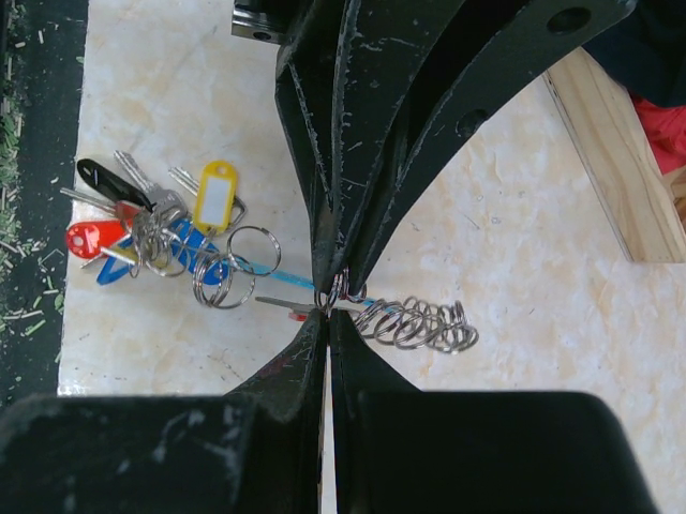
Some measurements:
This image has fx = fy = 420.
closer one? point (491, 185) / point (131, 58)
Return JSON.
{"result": "point (131, 58)"}

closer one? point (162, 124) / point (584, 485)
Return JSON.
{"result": "point (584, 485)"}

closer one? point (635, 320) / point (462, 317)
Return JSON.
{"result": "point (462, 317)"}

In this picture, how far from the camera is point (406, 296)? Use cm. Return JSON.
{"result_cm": 32.6}

